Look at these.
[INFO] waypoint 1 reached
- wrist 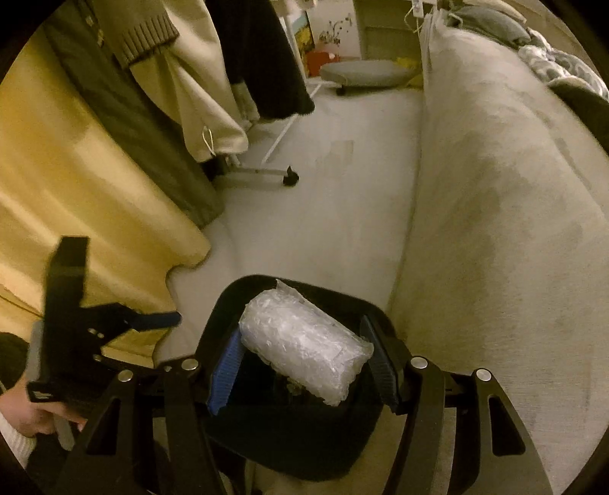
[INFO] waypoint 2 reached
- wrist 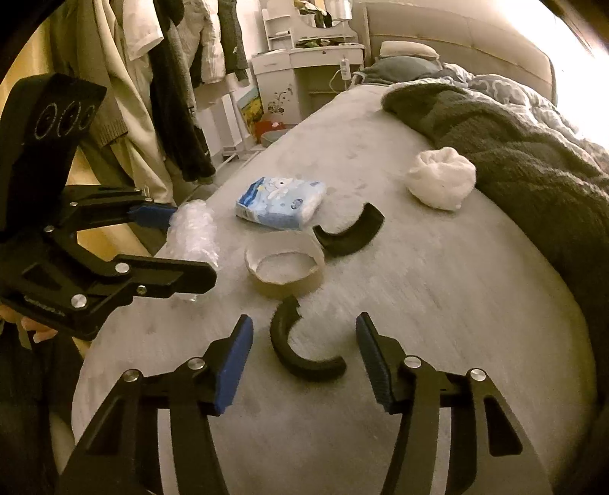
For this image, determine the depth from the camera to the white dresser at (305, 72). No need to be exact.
1.30 meters
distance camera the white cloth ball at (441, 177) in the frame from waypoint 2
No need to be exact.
0.17 meters
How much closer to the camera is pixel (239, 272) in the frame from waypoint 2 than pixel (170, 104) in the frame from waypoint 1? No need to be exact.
0.16 meters
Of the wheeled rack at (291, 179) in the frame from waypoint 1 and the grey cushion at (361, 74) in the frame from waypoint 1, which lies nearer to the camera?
the wheeled rack
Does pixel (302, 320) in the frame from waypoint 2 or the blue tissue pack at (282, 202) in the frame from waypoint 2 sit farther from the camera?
the blue tissue pack at (282, 202) in the frame from waypoint 2
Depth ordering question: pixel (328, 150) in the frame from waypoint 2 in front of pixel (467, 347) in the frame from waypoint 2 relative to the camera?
no
